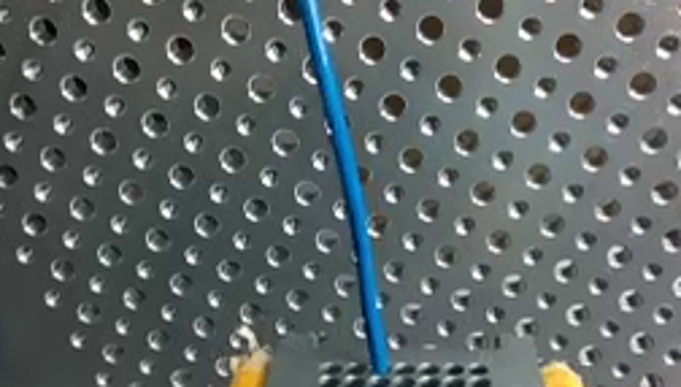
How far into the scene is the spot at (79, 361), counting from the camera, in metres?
It's roughly 0.333 metres from the lens.
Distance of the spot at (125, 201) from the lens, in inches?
Approximately 11.9 inches.
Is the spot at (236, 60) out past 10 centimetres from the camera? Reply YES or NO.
YES.
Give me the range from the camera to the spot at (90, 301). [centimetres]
It's roughly 32.1 centimetres from the lens.
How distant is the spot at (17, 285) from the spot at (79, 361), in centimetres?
Around 3.9 centimetres, point to point.
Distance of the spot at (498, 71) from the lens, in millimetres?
Its depth is about 273 millimetres.
